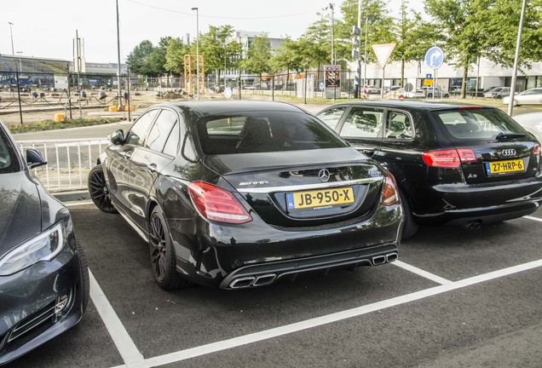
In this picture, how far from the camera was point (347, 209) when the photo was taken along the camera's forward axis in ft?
11.7

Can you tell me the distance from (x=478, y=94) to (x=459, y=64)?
17.0m

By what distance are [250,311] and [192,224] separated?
0.81m

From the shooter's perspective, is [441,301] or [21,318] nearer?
[21,318]

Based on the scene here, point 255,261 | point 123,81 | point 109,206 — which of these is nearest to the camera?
point 255,261

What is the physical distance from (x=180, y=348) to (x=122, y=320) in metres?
0.61

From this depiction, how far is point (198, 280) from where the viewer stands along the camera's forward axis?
3.44 meters

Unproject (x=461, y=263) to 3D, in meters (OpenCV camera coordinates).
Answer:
(1.79, 0.75, 4.73)

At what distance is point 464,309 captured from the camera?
3691 millimetres

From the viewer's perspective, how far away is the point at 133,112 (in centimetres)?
2795

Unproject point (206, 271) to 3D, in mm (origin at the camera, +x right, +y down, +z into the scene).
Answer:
(-430, 584, 3363)

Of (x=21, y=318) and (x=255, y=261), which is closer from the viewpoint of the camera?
(x=21, y=318)

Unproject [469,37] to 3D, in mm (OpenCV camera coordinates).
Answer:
(15546, -11468, 39500)

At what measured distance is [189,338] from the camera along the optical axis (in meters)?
3.26

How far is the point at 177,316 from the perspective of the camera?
3.57 m

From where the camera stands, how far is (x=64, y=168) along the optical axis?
9602 millimetres

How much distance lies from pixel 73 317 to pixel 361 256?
1936 mm

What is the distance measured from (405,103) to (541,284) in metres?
2.44

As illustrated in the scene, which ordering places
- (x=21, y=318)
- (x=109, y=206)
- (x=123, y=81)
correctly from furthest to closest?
(x=123, y=81), (x=109, y=206), (x=21, y=318)

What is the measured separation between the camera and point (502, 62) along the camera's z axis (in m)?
41.0

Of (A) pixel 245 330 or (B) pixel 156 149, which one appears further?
(B) pixel 156 149

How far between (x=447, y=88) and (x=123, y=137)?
6336cm

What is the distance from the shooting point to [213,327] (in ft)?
11.2
